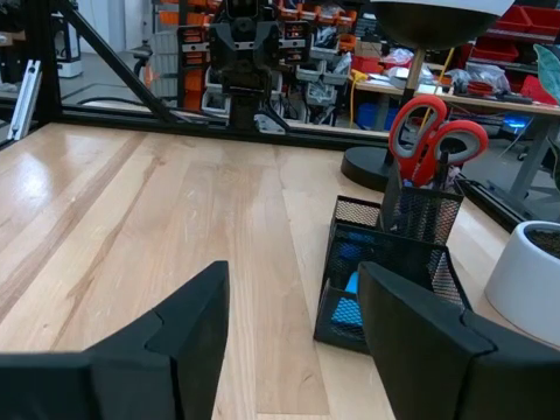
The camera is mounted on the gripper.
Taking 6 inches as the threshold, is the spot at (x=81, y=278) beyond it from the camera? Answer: yes
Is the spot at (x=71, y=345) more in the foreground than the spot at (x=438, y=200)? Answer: yes
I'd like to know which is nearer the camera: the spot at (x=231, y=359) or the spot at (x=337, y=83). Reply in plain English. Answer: The spot at (x=231, y=359) and the spot at (x=337, y=83) differ in depth, and the closer of them is the spot at (x=231, y=359).
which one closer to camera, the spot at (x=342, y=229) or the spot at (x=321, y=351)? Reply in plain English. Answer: From the camera's viewpoint, the closer of the spot at (x=342, y=229) and the spot at (x=321, y=351) is the spot at (x=321, y=351).
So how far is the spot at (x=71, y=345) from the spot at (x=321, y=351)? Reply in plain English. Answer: A straight line from the spot at (x=71, y=345) to the spot at (x=321, y=351) would be 7.2 inches long.
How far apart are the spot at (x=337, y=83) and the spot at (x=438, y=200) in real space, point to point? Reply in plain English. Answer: A straight line from the spot at (x=337, y=83) to the spot at (x=438, y=200) would be 80.5 inches long.
